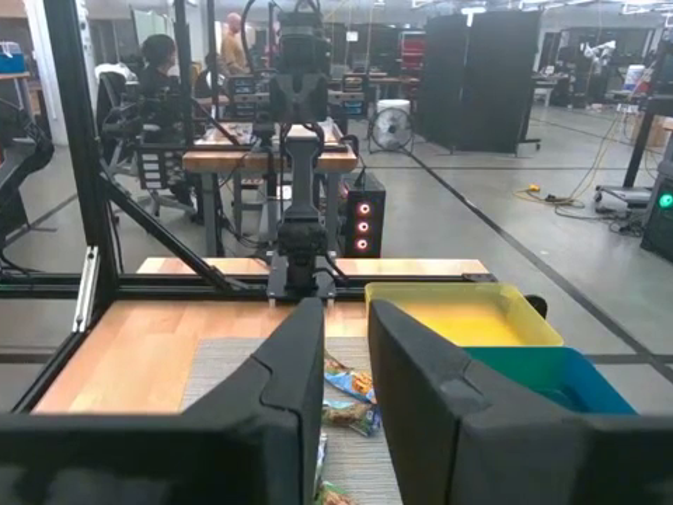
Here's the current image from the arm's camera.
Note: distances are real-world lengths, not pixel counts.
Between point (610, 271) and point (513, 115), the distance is 2.8 m.
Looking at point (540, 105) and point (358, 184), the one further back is point (540, 105).
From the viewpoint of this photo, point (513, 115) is 5.3 m away.
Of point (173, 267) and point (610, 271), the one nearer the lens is point (173, 267).
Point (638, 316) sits 2.6 m from the camera.
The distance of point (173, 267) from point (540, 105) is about 6.5 m.
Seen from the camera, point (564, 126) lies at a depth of 5.8 m.
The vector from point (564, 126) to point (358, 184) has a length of 4.2 m.
